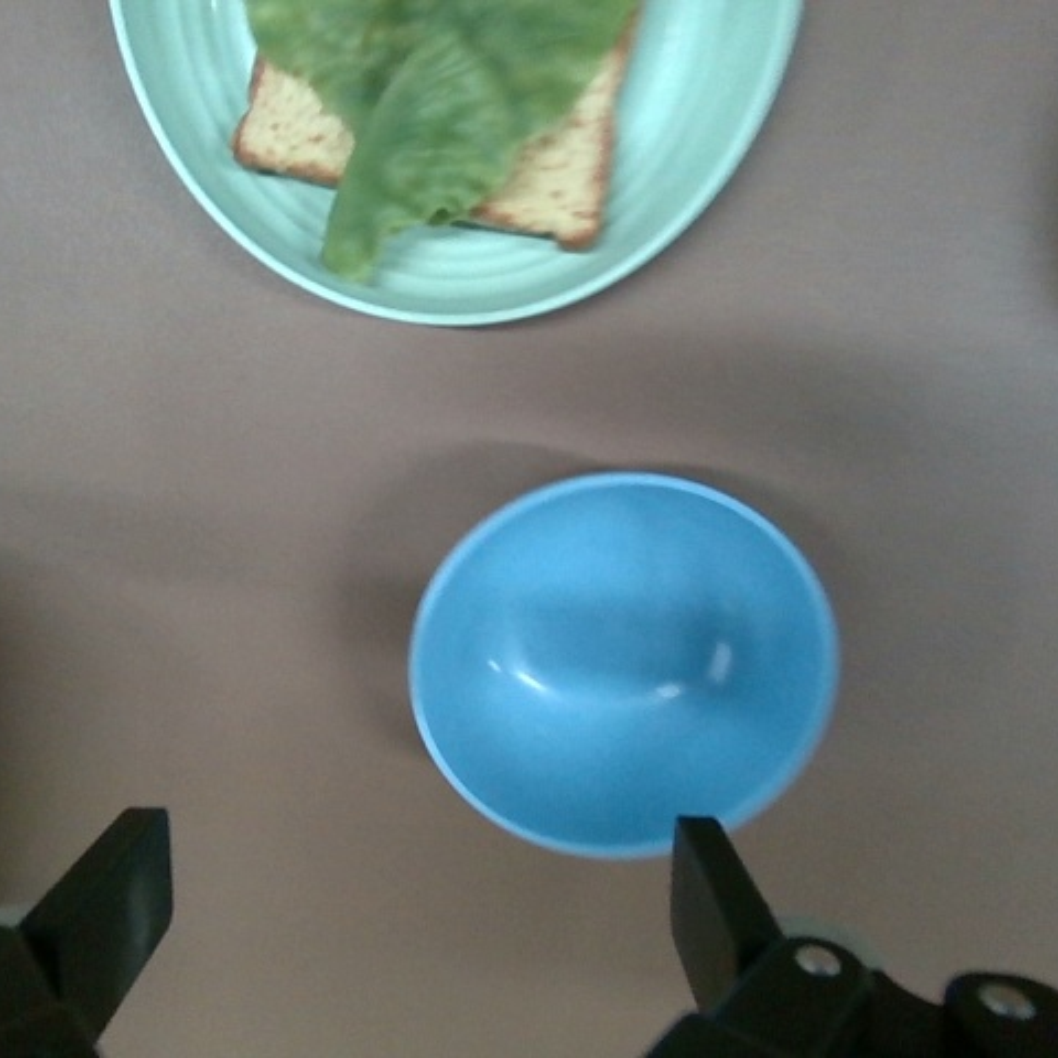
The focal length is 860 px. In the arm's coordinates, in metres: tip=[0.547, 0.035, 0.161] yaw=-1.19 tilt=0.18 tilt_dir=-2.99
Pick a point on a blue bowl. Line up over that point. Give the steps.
Blue bowl: pixel (624, 640)
Where the gripper would land: (462, 614)
Gap right in the picture: about 0.060 m
Gap up in the picture: about -0.021 m
Picture right, in the arm's axes = (cos(yaw), sin(yaw)) = (cos(-1.19), sin(-1.19)) = (0.372, -0.928)
Picture up, in the arm's axes = (-sin(yaw), cos(yaw)) = (0.928, 0.372)
Move = gap right * picture right + gap up * picture up = 0.060 * (0.372, -0.928) + (-0.021) * (0.928, 0.372) = (0.003, -0.063) m
Target = tip + move = (0.547, 0.035) + (0.003, -0.063) = (0.550, -0.028) m
Length of the move = sqrt(0.003^2 + (-0.063)^2) = 0.063 m
Lined up already (within 0.02 m)? 0.063 >= 0.02, so no
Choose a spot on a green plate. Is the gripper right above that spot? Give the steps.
Green plate: pixel (713, 56)
Where the gripper would land: (462, 614)
Gap right in the picture: about 0.079 m
Gap up in the picture: about 0.176 m
Picture right, in the arm's axes = (cos(yaw), sin(yaw)) = (cos(-1.19), sin(-1.19)) = (0.372, -0.928)
Picture up, in the arm's axes = (-sin(yaw), cos(yaw)) = (0.928, 0.372)
Move = gap right * picture right + gap up * picture up = 0.079 * (0.372, -0.928) + 0.176 * (0.928, 0.372) = (0.193, -0.008) m
Target = tip + move = (0.547, 0.035) + (0.193, -0.008) = (0.740, 0.027) m
Length of the move = sqrt(0.193^2 + (-0.008)^2) = 0.193 m
Lined up (within 0.02 m)? 0.193 >= 0.02, so no
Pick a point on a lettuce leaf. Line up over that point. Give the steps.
Lettuce leaf: pixel (441, 87)
Where the gripper would land: (462, 614)
Gap right in the picture: about -0.002 m
Gap up in the picture: about 0.162 m
Picture right, in the arm's axes = (cos(yaw), sin(yaw)) = (cos(-1.19), sin(-1.19)) = (0.372, -0.928)
Picture up, in the arm's axes = (-sin(yaw), cos(yaw)) = (0.928, 0.372)
Move = gap right * picture right + gap up * picture up = -0.002 * (0.372, -0.928) + 0.162 * (0.928, 0.372) = (0.150, 0.062) m
Target = tip + move = (0.547, 0.035) + (0.150, 0.062) = (0.697, 0.097) m
Length of the move = sqrt(0.150^2 + 0.062^2) = 0.162 m
Lined up already (within 0.02 m)? 0.162 >= 0.02, so no
